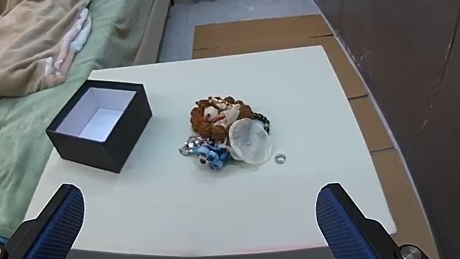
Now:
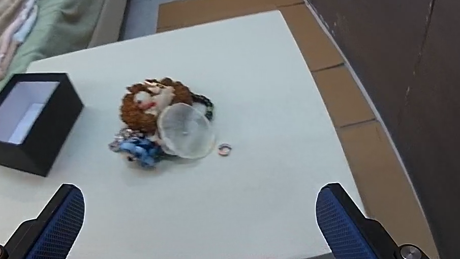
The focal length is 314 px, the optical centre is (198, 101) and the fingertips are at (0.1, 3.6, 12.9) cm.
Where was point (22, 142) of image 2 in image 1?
[104, 140]
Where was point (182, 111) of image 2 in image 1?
[247, 125]
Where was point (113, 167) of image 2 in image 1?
[183, 168]
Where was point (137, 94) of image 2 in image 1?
[206, 108]
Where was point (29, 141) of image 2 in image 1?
[110, 140]
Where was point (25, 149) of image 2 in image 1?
[107, 147]
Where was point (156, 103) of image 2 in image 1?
[225, 117]
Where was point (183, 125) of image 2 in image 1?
[247, 136]
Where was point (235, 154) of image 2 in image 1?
[288, 163]
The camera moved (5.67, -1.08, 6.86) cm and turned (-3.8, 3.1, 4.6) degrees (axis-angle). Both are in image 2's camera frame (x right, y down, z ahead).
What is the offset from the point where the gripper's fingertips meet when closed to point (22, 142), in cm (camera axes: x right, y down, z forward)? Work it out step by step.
In image 1: (104, 140)
Lens distortion: too large to triangulate
Depth by eye: about 28.8 cm
Right of the camera: about -18.3 cm
Down from the camera: about 4.2 cm
From the fingertips = (right, down, depth) - fingertips = (-18.3, 4.2, 28.8) - (0.1, 3.6, 12.9) = (-18.4, 0.6, 15.9) cm
Between the fingers? no
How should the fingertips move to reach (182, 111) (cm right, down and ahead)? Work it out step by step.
In image 1: (247, 125)
Lens distortion: small
Without the rotation = (247, 125) rotated by (3.8, -3.1, -4.6) degrees = (231, 101)
Shift in x = 231 - 182 = 49 px
Pixels from centre = 231 - 198 = 33 px
Depth = (focal length * move right - pixels from centre * move ahead) / shift = (314 * 5.67 - 33 * 6.86) / 49 = (1780.38 - 226.38) / 49 = 1554 / 49 = 31.7 cm
Right of the camera = (x - centre x) * depth / focal length = (182 - 198) * 31.7 / 314 = -1.6 cm
Down from the camera = (y - centre y) * depth / focal length = (111 - 101) * 31.7 / 314 = 1.0 cm
From the fingertips = (right, down, depth) - fingertips = (-1.6, 1.0, 31.7) - (0.1, 3.6, 12.9) = (-1.7, -2.6, 18.8) cm
Between the fingers? no
